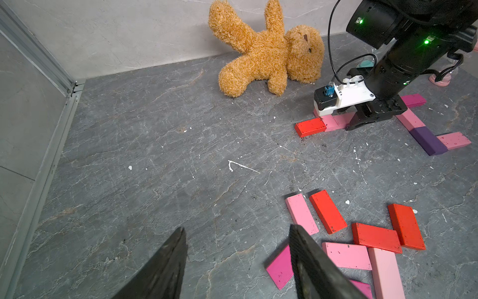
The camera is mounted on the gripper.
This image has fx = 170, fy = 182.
Quick check: width of the red block @ (371, 236)? roughly 2.9cm
how far is the light pink block @ (349, 256) from the red block @ (371, 236) in real life roughly 4.7cm
What's the camera depth reading for the red block @ (371, 236)? roughly 24.9cm
